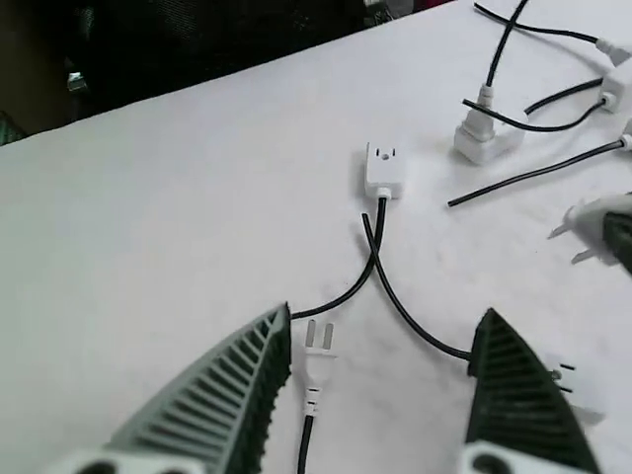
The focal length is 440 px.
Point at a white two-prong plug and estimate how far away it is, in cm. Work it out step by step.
Location: (319, 357)
Edges: (305, 368), (331, 368)
Size in pixels = 331 - 305 = 26 px
True size ~ 1.6 cm
Distance = focal length * true size / size in pixels = 440 * 1.6 / 26 = 27.1 cm
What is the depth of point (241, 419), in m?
0.088
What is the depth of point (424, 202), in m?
0.329
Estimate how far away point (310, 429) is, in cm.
24.7
